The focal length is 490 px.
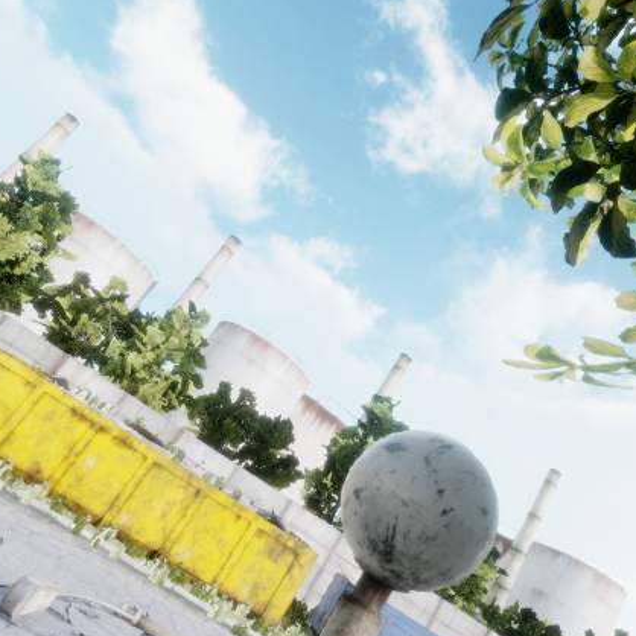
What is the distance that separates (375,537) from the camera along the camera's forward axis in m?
0.83

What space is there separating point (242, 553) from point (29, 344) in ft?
44.6

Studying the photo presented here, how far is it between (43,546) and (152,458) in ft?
15.0

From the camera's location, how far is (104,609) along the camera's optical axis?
843 centimetres

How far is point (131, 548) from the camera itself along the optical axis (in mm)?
12698

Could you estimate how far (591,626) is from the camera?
51601 millimetres

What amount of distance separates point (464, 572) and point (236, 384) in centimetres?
5228

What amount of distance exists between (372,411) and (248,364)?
28.3 meters

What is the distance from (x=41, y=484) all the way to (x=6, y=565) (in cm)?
618

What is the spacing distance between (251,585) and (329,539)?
8365 mm

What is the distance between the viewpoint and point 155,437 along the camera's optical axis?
1600 centimetres

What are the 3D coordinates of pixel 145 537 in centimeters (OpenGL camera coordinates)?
(-496, -640, -1351)

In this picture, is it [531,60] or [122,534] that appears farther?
[122,534]

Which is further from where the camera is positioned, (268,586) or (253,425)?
(253,425)

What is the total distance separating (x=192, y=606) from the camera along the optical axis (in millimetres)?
11597

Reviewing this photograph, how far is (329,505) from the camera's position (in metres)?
24.3

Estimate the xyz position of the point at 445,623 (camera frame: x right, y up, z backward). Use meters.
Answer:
(6.02, -14.52, -21.02)

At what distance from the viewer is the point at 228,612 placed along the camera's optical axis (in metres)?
13.0

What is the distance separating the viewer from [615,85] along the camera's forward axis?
1711 mm

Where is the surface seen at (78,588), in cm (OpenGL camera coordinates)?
(-445, -507, -866)

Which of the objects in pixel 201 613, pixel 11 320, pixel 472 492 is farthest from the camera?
pixel 11 320

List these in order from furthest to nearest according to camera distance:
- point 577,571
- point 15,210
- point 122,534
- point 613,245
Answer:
point 577,571, point 15,210, point 122,534, point 613,245

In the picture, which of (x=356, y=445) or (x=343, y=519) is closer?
(x=343, y=519)
